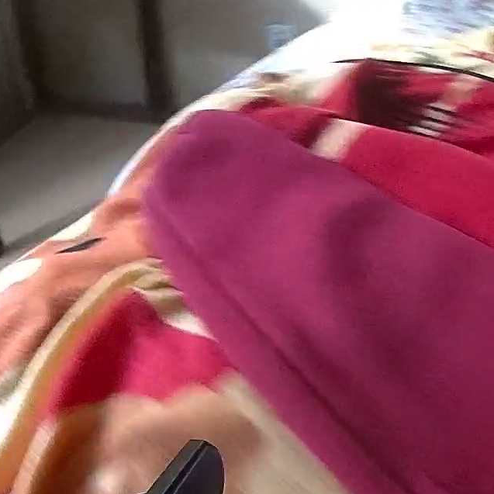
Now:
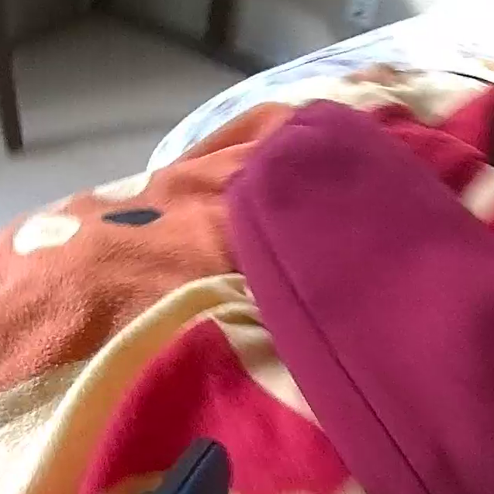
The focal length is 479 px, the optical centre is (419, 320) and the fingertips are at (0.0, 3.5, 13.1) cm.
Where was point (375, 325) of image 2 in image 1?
[250, 258]
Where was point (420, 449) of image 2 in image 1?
[283, 333]
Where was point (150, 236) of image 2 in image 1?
[93, 251]
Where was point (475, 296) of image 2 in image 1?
[325, 215]
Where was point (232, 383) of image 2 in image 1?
[152, 329]
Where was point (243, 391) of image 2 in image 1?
[159, 331]
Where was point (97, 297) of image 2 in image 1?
[56, 301]
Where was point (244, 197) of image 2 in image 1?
[150, 200]
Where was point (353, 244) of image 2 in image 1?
[230, 207]
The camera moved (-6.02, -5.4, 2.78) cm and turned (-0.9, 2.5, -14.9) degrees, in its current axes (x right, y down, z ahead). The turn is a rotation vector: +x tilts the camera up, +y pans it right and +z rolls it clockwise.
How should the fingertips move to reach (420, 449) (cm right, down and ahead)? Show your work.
Match in image 1: (283, 333)
Lens distortion: small
Corrected for the turn = (283, 333) rotated by (0.9, -2.5, 14.9) degrees = (263, 287)
Shift in y = 287 - 449 = -162 px
Pixels from centre = 287 - 320 = -33 px
Depth = (focal length * move down - pixels from centre * move ahead) / shift = (479 * (-5.4) - (-33) * 2.78) / (-162) = (-2586.6 - (-91.74)) / (-162) = -2494.86 / (-162) = 15.4 cm
Right of the camera ≈ 0.1 cm
Down from the camera ≈ 4.3 cm
Offset = (right, down, depth) - fingertips = (0.1, 4.3, 15.4) - (0.0, 3.5, 13.1) = (0.1, 0.8, 2.3) cm
Between the fingers? no
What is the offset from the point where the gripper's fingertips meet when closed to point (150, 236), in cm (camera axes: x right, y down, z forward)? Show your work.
Match in image 1: (93, 251)
Lens distortion: too large to triangulate
Estimated depth ≈ 19.8 cm
Right of the camera ≈ -12.7 cm
Down from the camera ≈ -4.0 cm
Offset = (right, down, depth) - fingertips = (-12.7, -4.0, 19.8) - (0.0, 3.5, 13.1) = (-12.7, -7.5, 6.7) cm
Between the fingers? no
